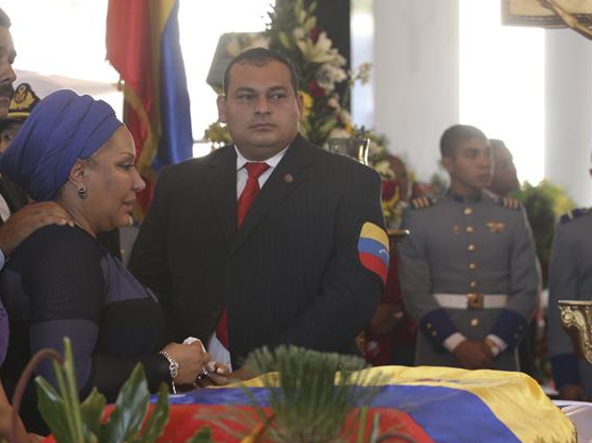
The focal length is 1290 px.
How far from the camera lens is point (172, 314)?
331 cm

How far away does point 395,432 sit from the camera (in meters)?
1.37

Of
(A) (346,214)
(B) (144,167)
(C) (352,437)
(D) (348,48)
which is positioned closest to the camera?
(C) (352,437)

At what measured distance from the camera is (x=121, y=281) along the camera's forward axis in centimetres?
229

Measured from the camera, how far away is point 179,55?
194 inches

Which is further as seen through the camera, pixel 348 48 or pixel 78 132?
pixel 348 48

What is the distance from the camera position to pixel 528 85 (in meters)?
13.4

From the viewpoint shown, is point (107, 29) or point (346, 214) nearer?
point (346, 214)

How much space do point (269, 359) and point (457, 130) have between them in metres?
4.12

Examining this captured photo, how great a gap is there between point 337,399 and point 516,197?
24.9 ft

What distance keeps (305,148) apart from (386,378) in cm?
207

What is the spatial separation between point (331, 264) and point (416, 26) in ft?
20.7

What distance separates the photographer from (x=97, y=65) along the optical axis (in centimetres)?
1490

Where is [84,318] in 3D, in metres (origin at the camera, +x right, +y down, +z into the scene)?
(-0.35, 0.16, 2.14)

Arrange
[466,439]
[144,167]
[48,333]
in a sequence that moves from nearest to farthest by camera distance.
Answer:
[466,439] → [48,333] → [144,167]

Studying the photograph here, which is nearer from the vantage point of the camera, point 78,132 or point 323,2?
point 78,132

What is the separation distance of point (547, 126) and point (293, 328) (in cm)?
955

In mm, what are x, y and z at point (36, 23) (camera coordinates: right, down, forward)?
(-3027, -2312, 14973)

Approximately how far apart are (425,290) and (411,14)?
439cm

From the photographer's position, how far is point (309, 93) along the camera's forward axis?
16.3 ft

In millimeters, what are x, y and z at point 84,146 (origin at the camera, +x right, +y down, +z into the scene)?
(-375, -133, 2281)

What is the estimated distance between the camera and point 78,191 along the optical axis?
7.57ft

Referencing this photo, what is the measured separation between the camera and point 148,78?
4899mm
